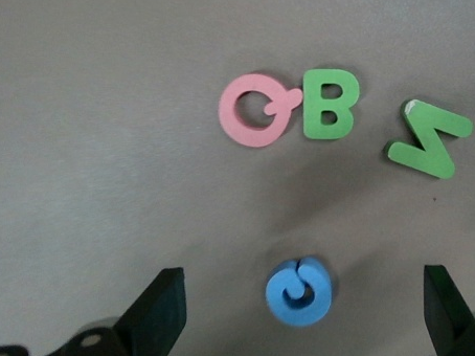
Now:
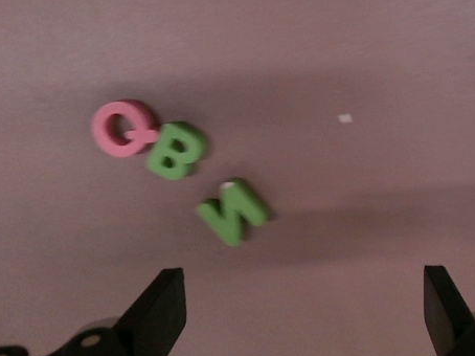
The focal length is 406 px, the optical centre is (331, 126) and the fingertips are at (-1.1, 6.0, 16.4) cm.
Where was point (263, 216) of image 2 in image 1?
[469, 119]
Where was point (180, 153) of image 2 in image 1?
[337, 98]
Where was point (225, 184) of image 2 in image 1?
[406, 107]
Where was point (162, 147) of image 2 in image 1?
[313, 102]
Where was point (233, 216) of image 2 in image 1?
[434, 137]
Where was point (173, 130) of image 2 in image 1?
[315, 75]
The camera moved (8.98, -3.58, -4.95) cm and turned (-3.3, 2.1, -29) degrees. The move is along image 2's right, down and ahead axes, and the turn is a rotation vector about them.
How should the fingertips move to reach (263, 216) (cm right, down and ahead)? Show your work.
Match in image 1: (469, 119)
Lens distortion: small
Corrected for the turn = (469, 119) rotated by (3.3, -2.1, 29) degrees = (445, 160)
Shift in x = 445 − 263 = 182 px
Pixels from centre = 445 − 331 = 114 px
Depth = (focal length × move right − pixels from centre × move ahead) ÷ shift = (406 × 8.98 − 114 × (-4.95)) ÷ 182 = (3645.88 − (-564.3)) ÷ 182 = 4210.18 ÷ 182 = 23.1 cm
Right of the camera = (x − centre x) × depth ÷ focal length = (263 − 331) × 23.1 ÷ 406 = -3.9 cm
Down from the camera = (y − centre y) × depth ÷ focal length = (216 − 126) × 23.1 ÷ 406 = 5.1 cm
From the fingertips = (right, down, depth) − fingertips = (-3.9, 5.1, 23.1) − (-1.1, 6.0, 16.4) = (-2.8, -0.9, 6.7) cm
Would the fingertips close on that exact spot? no
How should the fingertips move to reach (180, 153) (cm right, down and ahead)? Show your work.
Match in image 1: (337, 98)
Lens distortion: small
Corrected for the turn = (337, 98) rotated by (3.3, -2.1, 29) degrees = (341, 78)
Shift in x = 341 − 180 = 161 px
Pixels from centre = 341 − 331 = 10 px
Depth = (focal length × move right − pixels from centre × move ahead) ÷ shift = (406 × 8.98 − 10 × (-4.95)) ÷ 161 = (3645.88 − (-49.5)) ÷ 161 = 3695.38 ÷ 161 = 23.0 cm
Right of the camera = (x − centre x) × depth ÷ focal length = (180 − 331) × 23.0 ÷ 406 = -8.6 cm
Down from the camera = (y − centre y) × depth ÷ focal length = (153 − 126) × 23.0 ÷ 406 = 1.5 cm
From the fingertips = (right, down, depth) − fingertips = (-8.6, 1.5, 23.0) − (-1.1, 6.0, 16.4) = (-7.5, -4.5, 6.6) cm
Would the fingertips close on that exact spot? no
